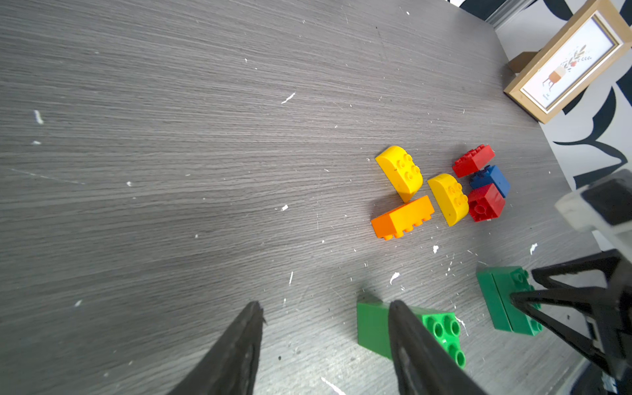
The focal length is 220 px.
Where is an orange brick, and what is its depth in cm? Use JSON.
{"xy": [396, 223], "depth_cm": 21.4}
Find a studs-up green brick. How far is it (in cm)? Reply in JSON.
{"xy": [439, 323], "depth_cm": 14.2}
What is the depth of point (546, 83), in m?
0.501
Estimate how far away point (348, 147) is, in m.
0.258
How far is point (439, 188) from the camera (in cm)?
28.8
